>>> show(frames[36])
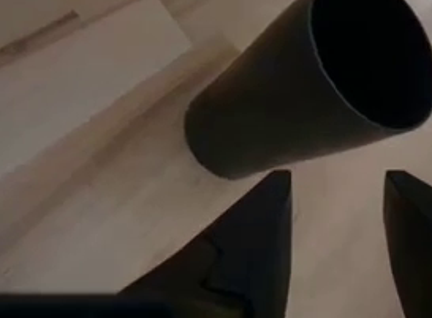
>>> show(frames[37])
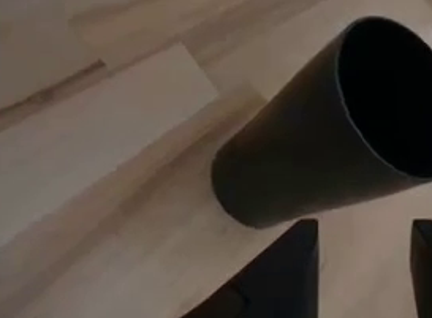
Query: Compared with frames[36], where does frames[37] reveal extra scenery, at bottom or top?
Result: top
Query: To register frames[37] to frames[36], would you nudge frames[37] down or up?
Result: up
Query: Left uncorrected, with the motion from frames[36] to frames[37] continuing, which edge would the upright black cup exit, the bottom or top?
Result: bottom
